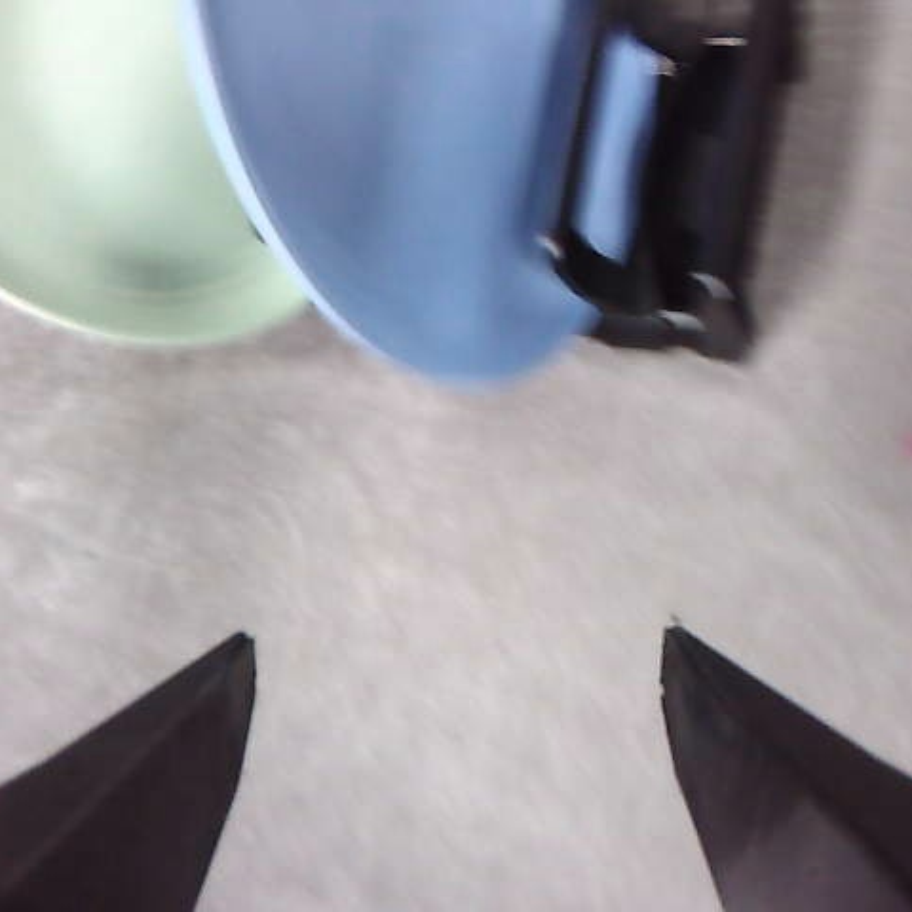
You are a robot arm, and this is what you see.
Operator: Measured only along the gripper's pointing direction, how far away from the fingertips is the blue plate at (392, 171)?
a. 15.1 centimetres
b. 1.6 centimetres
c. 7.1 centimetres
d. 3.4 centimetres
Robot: a
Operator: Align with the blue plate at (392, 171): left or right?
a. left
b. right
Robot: a
